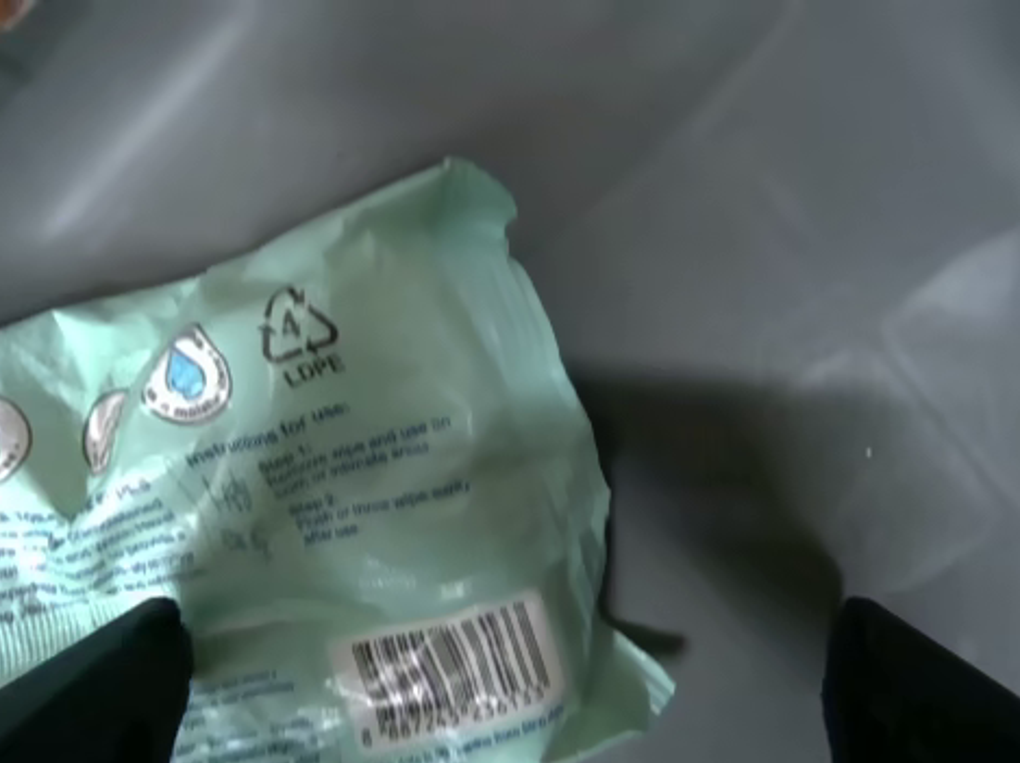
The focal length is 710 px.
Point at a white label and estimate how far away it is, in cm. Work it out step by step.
Location: (455, 672)
Opposite edges: (346, 700), (555, 649)
Size in the image = √((555 - 346)² + (700 - 649)²) = 215 px
Physical size ≈ 2.7 cm
Distance = focal length × physical size / size in the image = 710 × 2.7 / 215 = 8.9 cm
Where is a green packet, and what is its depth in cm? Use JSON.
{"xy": [270, 442], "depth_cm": 9.1}
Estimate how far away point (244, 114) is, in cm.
10.2
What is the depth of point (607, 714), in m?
0.094
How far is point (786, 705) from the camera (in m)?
0.101
